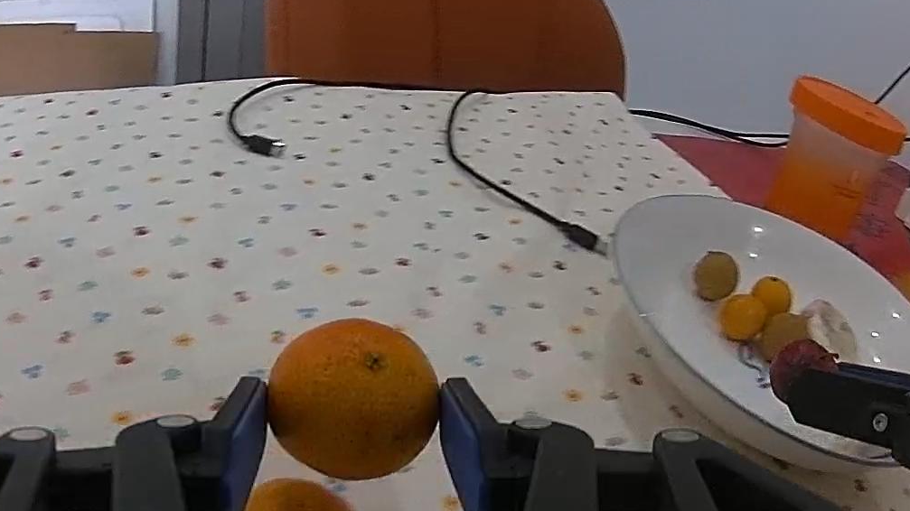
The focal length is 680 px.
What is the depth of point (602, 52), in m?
0.751
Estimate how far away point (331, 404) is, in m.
0.135
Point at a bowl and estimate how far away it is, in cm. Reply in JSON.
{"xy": [662, 236], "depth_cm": 33.6}
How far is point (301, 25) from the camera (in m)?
0.541
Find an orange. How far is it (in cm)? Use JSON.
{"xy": [351, 390], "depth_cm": 13.5}
